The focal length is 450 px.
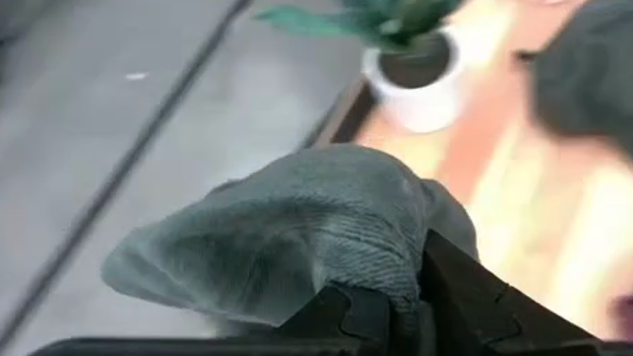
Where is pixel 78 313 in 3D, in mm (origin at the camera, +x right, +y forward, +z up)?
(-810, 1636, -465)

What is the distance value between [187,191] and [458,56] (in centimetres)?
143.3

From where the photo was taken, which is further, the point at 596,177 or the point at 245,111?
the point at 245,111

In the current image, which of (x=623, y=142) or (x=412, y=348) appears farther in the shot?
(x=623, y=142)

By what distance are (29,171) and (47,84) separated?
1.610ft

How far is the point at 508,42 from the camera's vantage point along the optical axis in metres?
0.49

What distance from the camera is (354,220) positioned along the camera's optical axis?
3.53 inches

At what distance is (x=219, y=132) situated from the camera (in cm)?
177.8

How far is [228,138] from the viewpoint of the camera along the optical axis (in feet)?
5.74

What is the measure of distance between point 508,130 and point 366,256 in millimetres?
416

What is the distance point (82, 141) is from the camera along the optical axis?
6.627ft

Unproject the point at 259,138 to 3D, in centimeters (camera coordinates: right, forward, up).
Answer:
(-20.7, 170.0, 14.8)

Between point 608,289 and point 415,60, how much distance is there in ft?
0.87

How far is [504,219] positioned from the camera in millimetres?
412

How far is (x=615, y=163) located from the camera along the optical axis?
394 mm

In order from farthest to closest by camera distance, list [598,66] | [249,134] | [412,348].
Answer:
1. [249,134]
2. [598,66]
3. [412,348]

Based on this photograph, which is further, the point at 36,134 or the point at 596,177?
the point at 36,134

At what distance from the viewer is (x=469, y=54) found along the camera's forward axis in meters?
0.50

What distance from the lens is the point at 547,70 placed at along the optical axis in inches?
16.33

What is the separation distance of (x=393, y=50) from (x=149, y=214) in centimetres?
152.2

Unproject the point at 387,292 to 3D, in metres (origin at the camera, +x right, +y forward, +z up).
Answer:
(0.012, 0.072, -0.019)

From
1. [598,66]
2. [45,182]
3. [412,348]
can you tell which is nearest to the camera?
[412,348]

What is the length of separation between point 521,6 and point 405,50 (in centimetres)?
22.9
